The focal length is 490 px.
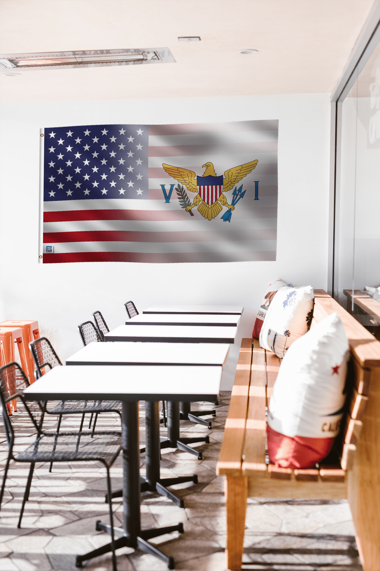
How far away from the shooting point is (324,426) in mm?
2137

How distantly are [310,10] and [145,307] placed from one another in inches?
130

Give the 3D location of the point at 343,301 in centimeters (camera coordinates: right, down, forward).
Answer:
(134, 14, 422)

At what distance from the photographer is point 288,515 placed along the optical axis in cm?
275

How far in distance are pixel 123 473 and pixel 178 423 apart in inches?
45.8

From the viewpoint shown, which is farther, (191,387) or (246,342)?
(246,342)

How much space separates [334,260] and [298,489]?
3227 millimetres

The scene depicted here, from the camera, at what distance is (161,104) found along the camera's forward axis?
5.23m

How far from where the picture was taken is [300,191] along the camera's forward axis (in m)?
5.10

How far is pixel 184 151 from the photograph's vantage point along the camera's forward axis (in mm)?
5223

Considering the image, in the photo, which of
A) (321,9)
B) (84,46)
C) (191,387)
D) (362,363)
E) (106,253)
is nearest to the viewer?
(362,363)

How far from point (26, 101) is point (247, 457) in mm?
4692

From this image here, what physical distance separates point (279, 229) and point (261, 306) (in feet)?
2.92

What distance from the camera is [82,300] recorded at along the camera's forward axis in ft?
18.1

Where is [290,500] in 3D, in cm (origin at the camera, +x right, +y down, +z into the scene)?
(60, 129, 292)

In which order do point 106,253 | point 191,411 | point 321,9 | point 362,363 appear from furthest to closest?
point 106,253 → point 191,411 → point 321,9 → point 362,363

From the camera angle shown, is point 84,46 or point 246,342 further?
point 246,342

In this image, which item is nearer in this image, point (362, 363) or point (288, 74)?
point (362, 363)

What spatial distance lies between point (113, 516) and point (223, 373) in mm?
2742

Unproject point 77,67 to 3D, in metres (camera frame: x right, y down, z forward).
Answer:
(-0.97, -1.88, 4.21)

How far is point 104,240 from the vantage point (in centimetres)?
540

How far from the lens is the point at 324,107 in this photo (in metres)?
5.02

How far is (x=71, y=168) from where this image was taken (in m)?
5.40
